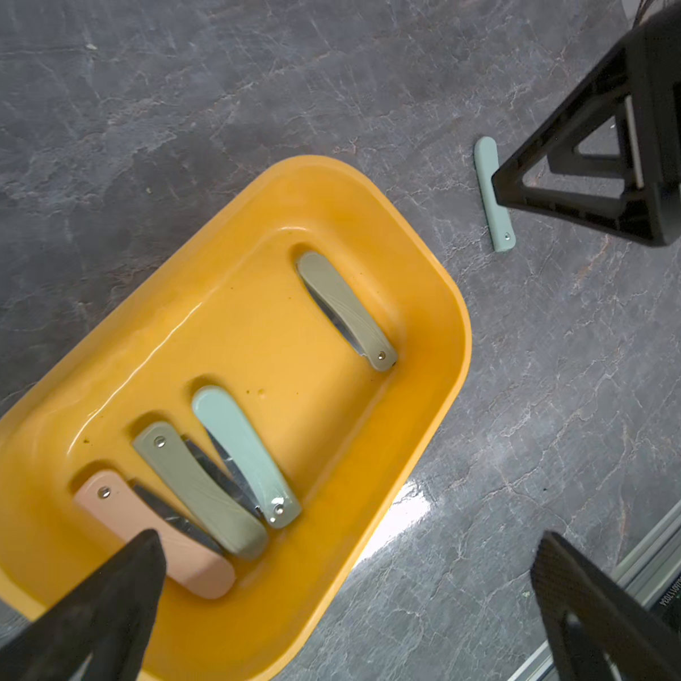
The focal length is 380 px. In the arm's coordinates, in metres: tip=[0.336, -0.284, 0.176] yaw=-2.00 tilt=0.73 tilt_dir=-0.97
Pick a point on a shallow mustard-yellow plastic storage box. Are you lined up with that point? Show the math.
Shallow mustard-yellow plastic storage box: pixel (223, 320)
Spot straight below the gripper: (236, 458)
Gap right in the image: about -0.010 m
Gap up in the image: about 0.080 m
Image right, in the arm's axes = (cos(yaw), sin(yaw)) = (cos(-2.00), sin(-2.00)) = (-0.416, -0.909)
Image up, in the arm's axes = (-sin(yaw), cos(yaw)) = (0.909, -0.416)
Move = gap right * image right + gap up * image up = -0.010 * (-0.416, -0.909) + 0.080 * (0.909, -0.416) = (0.077, -0.024) m
Goal = tip + move = (0.336, -0.284) + (0.077, -0.024) = (0.413, -0.308) m
Distance to move = sqrt(0.077^2 + (-0.024)^2) = 0.081 m
Lined up (within 0.02 m)? 0.081 >= 0.02, so no
